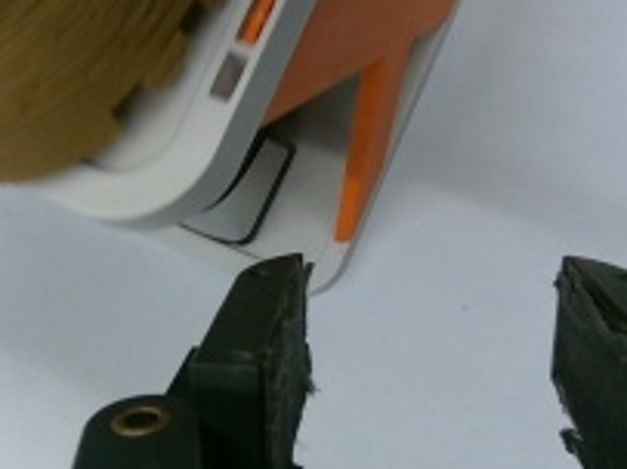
Question: Estimate the distance that separates the point located at (378, 35) and the point at (223, 424). Report lengths in m. Just the number.
Answer: 0.163

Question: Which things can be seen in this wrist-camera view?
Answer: Gripper fingers, white-and-orange object, brown rounded item, pale surface

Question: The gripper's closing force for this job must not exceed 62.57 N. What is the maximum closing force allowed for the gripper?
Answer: 62.57 N

Question: In this picture, how far from the camera is the point located at (378, 35)? Report lengths in m. Just the number.
Answer: 0.211

Question: Order the point at (335, 50) and the point at (492, 350) by distance to the camera: which is closest?
Answer: point at (335, 50)

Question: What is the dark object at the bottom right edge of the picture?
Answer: A gripper finger

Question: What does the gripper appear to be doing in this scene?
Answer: Hovering open near an object

